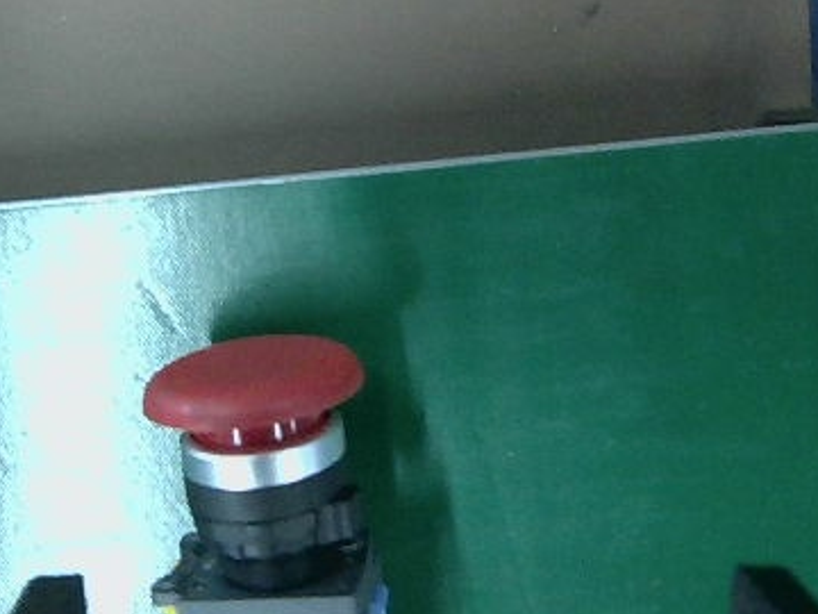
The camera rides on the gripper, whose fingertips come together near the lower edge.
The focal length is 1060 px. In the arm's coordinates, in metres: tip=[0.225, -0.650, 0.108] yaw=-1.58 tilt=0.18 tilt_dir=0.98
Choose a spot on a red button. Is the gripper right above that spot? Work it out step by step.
Red button: at (257, 394)
Going straight down, the gripper lands at: (423, 506)
Offset right in the picture ≈ -0.026 m
Offset up in the picture ≈ 0.027 m
Picture right, in the arm's axes = (cos(yaw), sin(yaw)) = (cos(-1.58), sin(-1.58)) = (-0.009, -1.000)
Picture up, in the arm's axes = (-sin(yaw), cos(yaw)) = (1.000, -0.009)
Move = offset right * picture right + offset up * picture up = -0.026 * (-0.009, -1.000) + 0.027 * (1.000, -0.009) = (0.027, 0.026) m
New position = tip + move = (0.225, -0.650) + (0.027, 0.026) = (0.252, -0.624) m
Distance to move = sqrt(0.027^2 + 0.026^2) = 0.037 m
Lined up (within 0.02 m)? 0.037 >= 0.02, so no
